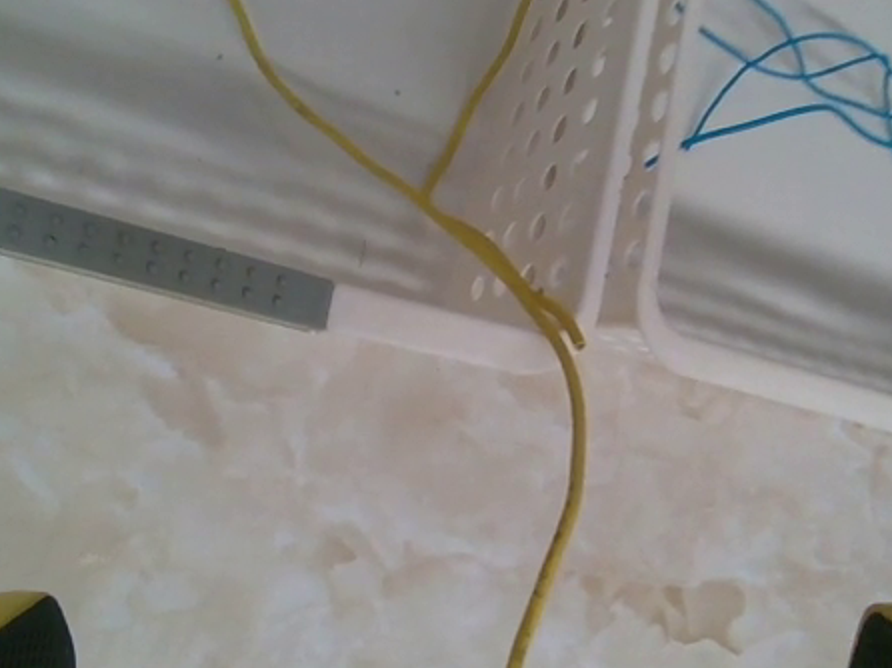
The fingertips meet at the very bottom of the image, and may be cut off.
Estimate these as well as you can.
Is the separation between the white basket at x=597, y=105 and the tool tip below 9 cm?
no
